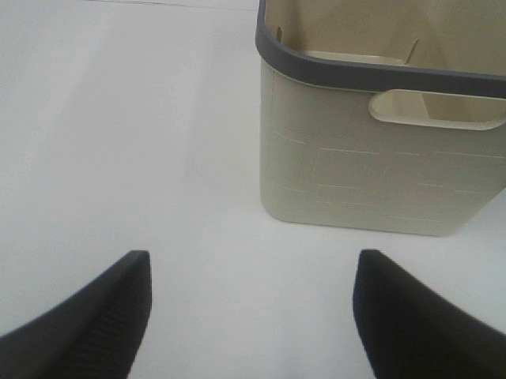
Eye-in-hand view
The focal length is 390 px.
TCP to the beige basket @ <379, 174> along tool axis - 20.2 cm
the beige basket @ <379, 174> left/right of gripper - right
